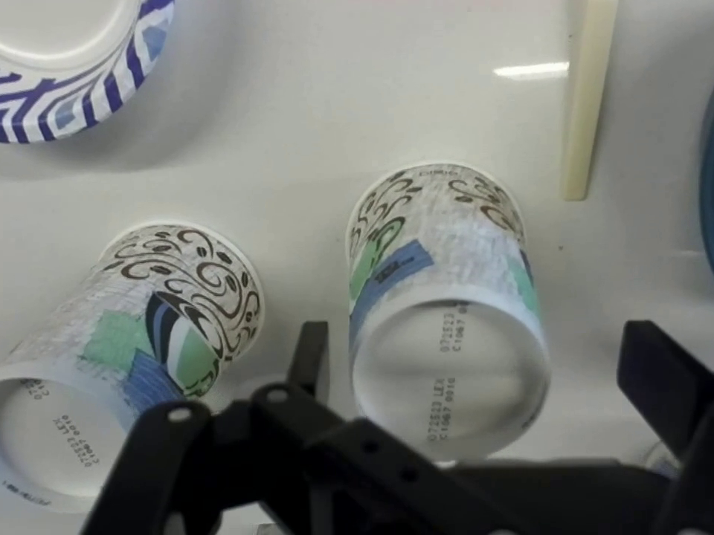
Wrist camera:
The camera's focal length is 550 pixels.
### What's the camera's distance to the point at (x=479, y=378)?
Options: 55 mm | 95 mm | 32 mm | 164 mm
164 mm

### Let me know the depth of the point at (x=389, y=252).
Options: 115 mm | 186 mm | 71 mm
186 mm

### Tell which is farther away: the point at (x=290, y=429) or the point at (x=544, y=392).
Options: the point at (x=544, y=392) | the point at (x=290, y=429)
the point at (x=544, y=392)

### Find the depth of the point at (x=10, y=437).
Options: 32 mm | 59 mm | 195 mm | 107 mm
195 mm

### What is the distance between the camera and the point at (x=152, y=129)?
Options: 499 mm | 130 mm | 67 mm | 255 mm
255 mm

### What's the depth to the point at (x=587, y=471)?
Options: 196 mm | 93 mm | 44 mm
93 mm

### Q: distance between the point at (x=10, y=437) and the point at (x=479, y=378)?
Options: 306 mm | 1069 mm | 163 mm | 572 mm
163 mm

